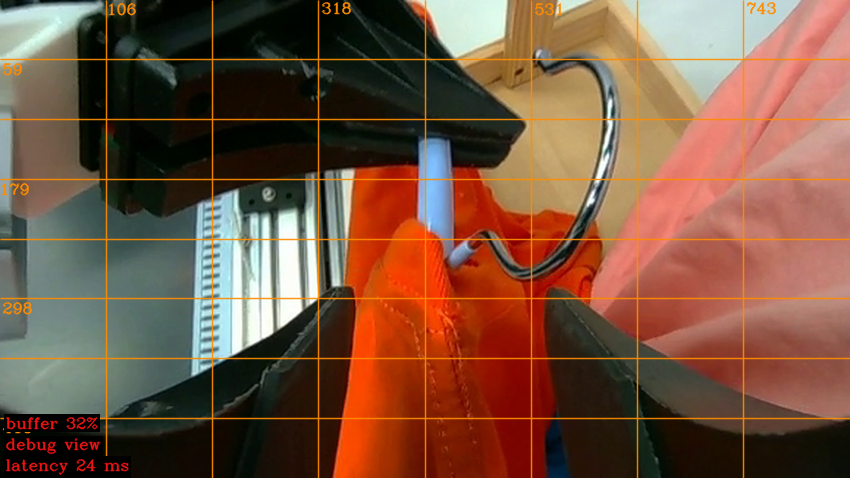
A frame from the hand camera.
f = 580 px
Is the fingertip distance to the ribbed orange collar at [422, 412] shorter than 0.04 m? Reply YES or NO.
YES
